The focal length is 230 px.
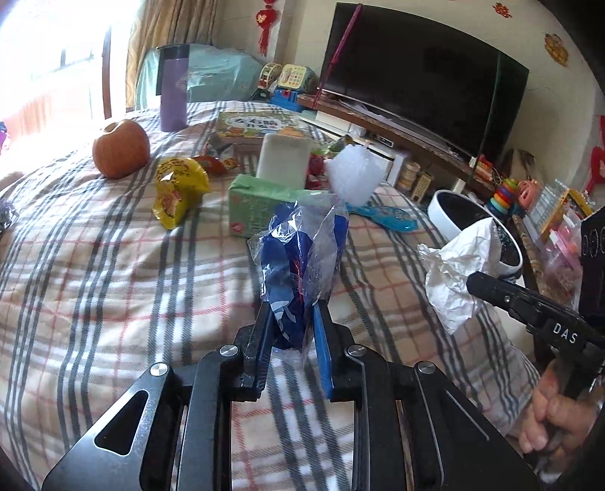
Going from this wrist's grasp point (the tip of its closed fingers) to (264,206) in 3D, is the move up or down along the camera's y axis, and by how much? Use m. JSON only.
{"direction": "up", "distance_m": 0.070}

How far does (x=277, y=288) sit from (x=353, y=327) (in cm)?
8.1

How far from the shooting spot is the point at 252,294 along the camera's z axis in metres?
0.169

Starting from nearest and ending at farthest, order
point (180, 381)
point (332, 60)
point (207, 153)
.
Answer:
point (180, 381), point (207, 153), point (332, 60)

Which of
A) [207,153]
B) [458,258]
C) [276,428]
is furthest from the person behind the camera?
[207,153]

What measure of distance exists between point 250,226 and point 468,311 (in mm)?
198

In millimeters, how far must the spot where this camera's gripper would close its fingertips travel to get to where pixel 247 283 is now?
57

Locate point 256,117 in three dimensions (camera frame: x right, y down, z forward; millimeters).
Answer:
(-72, -269, 422)

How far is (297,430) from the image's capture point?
4.25 inches

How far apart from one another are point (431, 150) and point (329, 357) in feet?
4.045

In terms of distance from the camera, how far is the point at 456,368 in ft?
0.485

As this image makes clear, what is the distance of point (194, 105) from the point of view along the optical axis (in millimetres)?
526

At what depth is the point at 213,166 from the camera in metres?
0.271

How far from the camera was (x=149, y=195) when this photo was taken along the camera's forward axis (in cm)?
23.2

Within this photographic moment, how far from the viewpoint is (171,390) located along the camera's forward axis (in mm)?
60

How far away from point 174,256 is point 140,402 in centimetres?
15.0

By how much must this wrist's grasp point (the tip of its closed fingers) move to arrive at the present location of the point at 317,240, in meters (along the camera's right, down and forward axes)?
(0.015, -0.040, 0.001)

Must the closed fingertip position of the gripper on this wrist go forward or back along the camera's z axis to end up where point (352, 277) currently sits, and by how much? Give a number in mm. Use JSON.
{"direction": "forward", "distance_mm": 70}

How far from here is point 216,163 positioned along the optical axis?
0.265 m

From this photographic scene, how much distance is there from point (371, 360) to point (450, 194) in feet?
1.376

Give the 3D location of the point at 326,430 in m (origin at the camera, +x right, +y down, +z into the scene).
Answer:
(0.021, 0.109, 0.108)

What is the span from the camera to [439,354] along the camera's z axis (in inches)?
6.16

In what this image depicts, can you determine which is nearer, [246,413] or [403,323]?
[246,413]

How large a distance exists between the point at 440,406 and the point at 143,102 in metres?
2.339

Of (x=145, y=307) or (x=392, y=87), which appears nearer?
(x=145, y=307)

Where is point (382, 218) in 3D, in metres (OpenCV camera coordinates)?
(0.105, -0.035, 0.253)

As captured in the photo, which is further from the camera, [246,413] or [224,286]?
[224,286]
